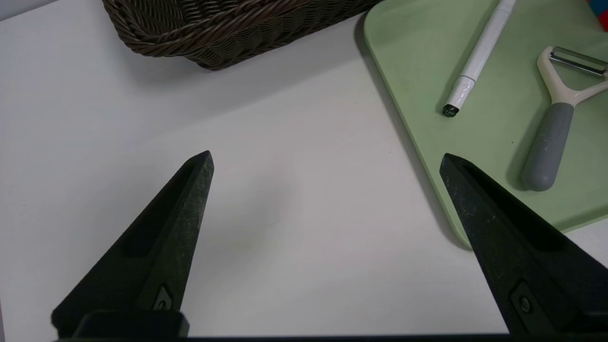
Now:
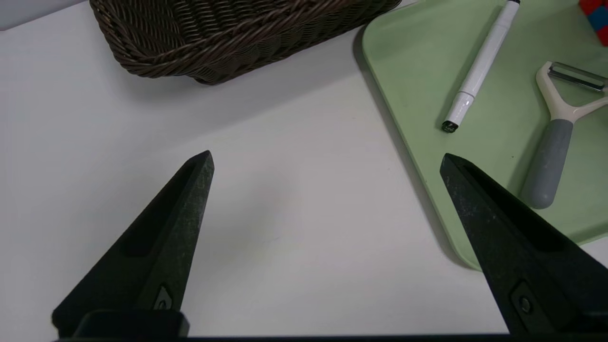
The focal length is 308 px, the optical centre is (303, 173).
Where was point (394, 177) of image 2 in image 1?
[395, 160]
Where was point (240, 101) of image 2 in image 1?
[242, 86]
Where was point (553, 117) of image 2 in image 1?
[554, 100]
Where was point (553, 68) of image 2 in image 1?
[554, 53]
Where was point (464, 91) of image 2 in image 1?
[466, 75]
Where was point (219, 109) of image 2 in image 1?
[221, 94]
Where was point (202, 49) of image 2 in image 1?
[205, 28]
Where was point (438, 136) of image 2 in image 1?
[439, 120]
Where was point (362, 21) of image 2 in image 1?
[363, 7]
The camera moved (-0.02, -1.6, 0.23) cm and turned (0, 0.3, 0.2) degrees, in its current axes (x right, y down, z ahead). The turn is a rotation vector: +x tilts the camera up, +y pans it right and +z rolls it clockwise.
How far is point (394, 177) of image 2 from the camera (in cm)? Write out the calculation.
Match in image 1: (395, 160)
Lens distortion: small
Corrected for the turn = (395, 160) rotated by (0, -0.3, -0.2) degrees = (393, 160)
Disparity in y = 160 − 177 = -17 px
Pixels from centre = 160 − 173 = -13 px
Depth = (focal length × move down − pixels from centre × move ahead) ÷ disparity = (308 × (-1.6) − (-13) × 0.23) ÷ (-17) = (-492.8 − (-2.99)) ÷ (-17) = -489.81 ÷ (-17) = 28.8 cm
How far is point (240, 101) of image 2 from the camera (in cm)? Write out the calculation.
Match in image 1: (242, 86)
Lens distortion: small
Corrected for the turn = (242, 86) rotated by (0, -0.3, -0.2) degrees = (240, 86)
Disparity in y = 86 − 101 = -15 px
Pixels from centre = 86 − 173 = -87 px
Depth = (focal length × move down − pixels from centre × move ahead) ÷ disparity = (308 × (-1.6) − (-87) × 0.23) ÷ (-15) = (-492.8 − (-20.01)) ÷ (-15) = -472.79 ÷ (-15) = 31.5 cm
